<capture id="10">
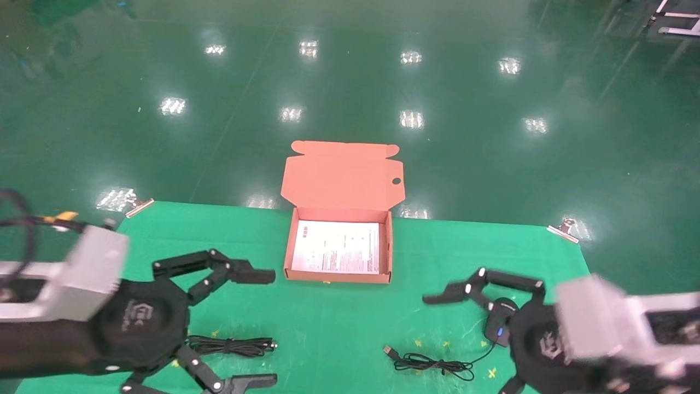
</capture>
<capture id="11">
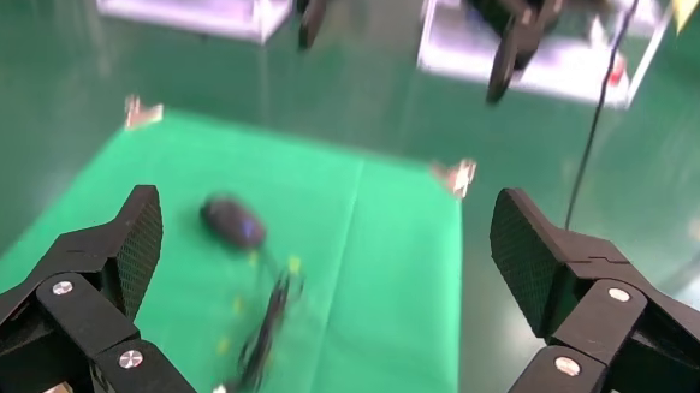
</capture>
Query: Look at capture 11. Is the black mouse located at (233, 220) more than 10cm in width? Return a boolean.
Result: false
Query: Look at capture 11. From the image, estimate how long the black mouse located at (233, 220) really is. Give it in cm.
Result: 9.4
